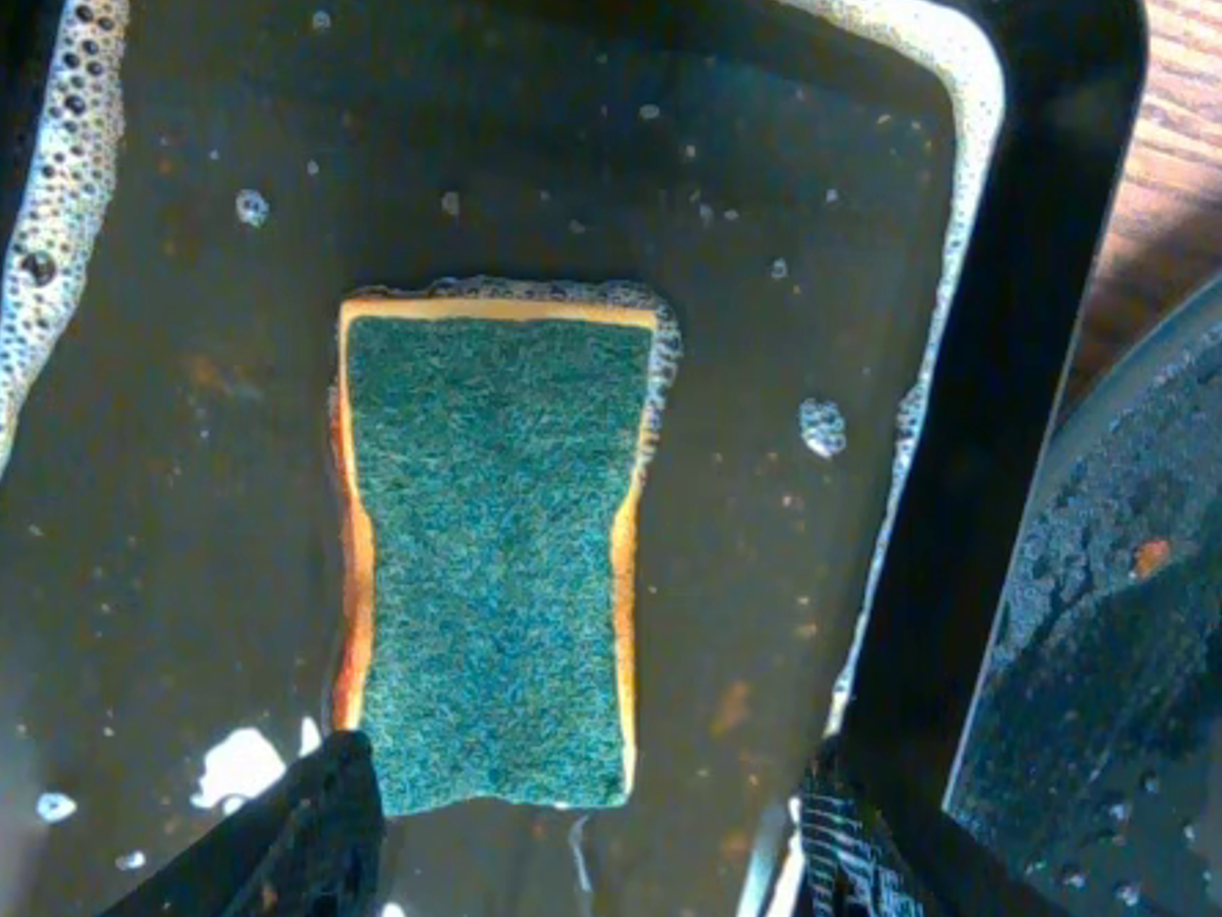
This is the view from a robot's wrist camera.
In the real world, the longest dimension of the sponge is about 9.5 cm.
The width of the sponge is 4.9 cm.
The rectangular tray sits 15.9 cm from the camera.
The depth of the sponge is 14.7 cm.
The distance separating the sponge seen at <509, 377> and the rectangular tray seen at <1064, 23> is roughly 11.9 cm.
